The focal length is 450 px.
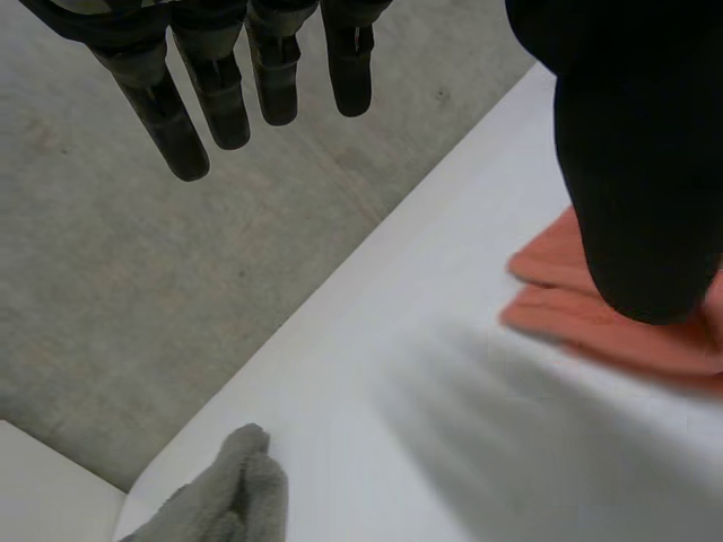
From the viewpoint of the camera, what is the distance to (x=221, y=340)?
672 millimetres

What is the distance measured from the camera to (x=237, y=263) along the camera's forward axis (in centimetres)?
65.9

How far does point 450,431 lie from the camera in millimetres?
267

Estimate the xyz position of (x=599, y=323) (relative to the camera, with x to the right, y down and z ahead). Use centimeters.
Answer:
(13.0, 2.7, 24.2)

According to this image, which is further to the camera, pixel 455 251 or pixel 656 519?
pixel 455 251

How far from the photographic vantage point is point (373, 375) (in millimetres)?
376

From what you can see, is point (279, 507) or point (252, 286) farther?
point (252, 286)

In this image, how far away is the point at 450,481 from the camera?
0.791 feet

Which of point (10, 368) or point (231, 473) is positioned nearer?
point (231, 473)

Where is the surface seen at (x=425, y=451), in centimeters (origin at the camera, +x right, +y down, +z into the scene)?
(3.8, 10.8, 27.0)

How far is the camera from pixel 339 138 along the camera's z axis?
0.670 meters

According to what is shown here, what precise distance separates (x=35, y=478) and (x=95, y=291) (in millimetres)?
244

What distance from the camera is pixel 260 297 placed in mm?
677

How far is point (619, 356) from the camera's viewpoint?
22.0 cm

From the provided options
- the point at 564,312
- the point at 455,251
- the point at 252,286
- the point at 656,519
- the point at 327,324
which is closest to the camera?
the point at 656,519

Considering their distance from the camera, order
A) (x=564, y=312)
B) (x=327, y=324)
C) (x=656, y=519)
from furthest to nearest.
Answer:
(x=327, y=324), (x=564, y=312), (x=656, y=519)

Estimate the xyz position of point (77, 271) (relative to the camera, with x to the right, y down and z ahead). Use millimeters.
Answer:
(-388, -4, 599)

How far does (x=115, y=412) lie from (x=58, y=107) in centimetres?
42.5

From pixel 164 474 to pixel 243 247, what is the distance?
32.7 cm

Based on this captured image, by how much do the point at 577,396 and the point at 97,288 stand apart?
2.015ft

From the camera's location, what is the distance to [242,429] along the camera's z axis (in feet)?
1.331

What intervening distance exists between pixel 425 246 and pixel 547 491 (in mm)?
326

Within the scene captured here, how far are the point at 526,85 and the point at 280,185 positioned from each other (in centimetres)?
40.9
